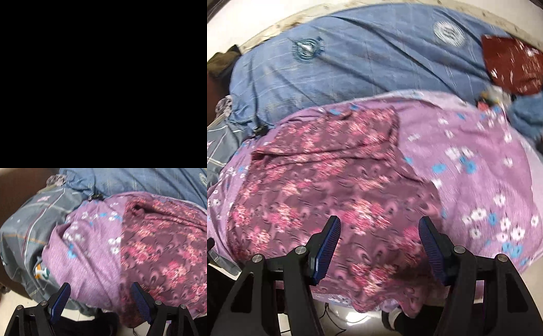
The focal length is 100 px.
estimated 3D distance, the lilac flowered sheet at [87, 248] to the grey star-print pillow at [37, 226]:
7.3 inches
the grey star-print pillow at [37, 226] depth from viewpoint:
9.5 inches
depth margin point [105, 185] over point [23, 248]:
9.6 inches
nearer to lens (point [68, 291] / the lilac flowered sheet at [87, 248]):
point [68, 291]
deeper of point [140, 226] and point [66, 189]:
point [66, 189]
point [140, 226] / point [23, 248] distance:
13.7 inches
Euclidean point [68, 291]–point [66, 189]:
22.9 inches
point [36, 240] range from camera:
8.8 inches
